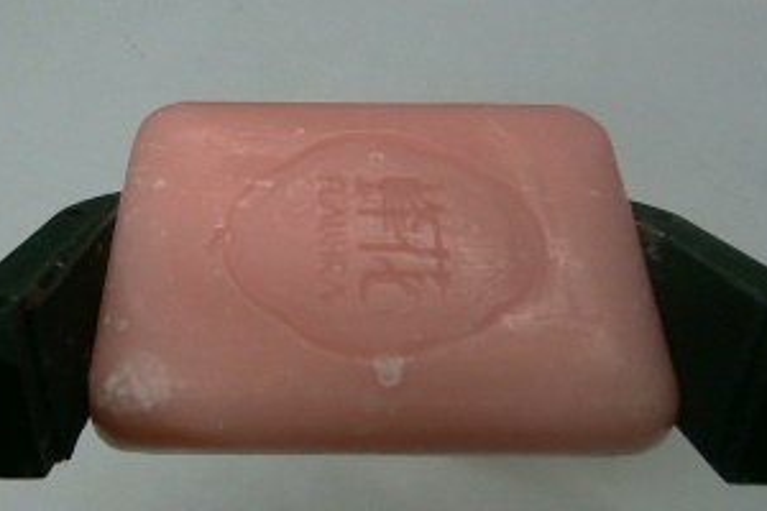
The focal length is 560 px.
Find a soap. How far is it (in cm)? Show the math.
Pixel: (379, 297)
Edge pixels: (108, 277), (645, 277)
Apparent size = 645 - 108 = 537 px
True size: about 7.3 cm
Distance = focal length * true size / apparent size = 560 * 7.3 / 537 = 7.6 cm
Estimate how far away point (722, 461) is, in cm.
6.9
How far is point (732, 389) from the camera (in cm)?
6.7
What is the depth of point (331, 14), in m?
0.347
